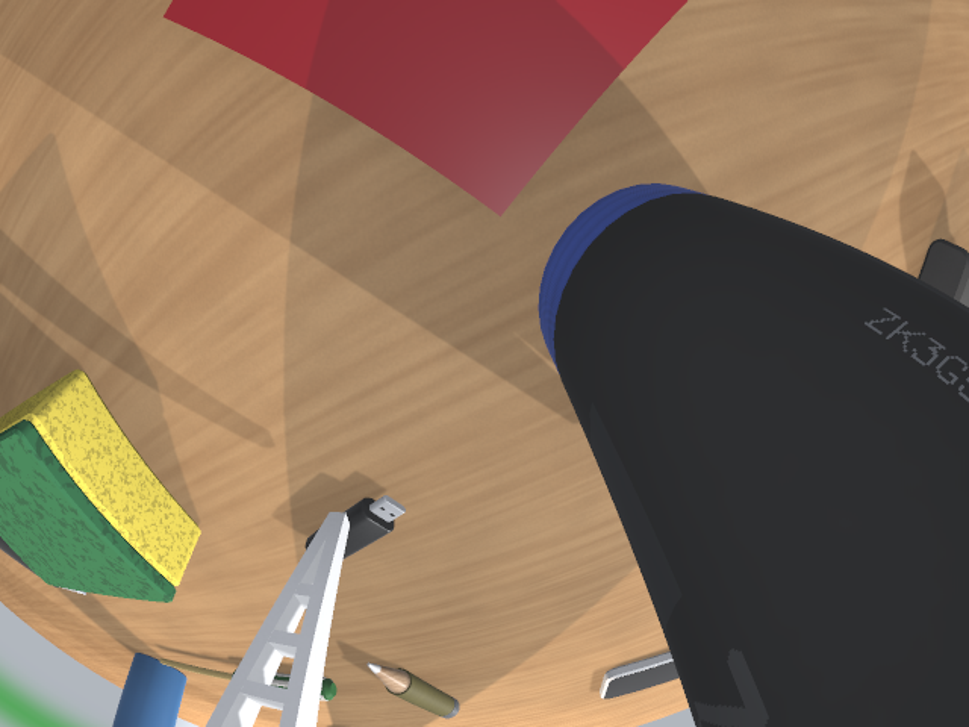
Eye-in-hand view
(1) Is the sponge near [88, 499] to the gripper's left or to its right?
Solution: I'd say left.
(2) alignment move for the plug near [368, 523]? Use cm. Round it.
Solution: Correction is 4 centimeters left and 1 centimeter down.
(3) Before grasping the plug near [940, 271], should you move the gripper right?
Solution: Yes.
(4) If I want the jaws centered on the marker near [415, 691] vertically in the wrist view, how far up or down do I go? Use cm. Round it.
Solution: Should be 16 centimeters down.
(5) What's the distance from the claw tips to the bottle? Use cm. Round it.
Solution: Looks like 8 centimeters.
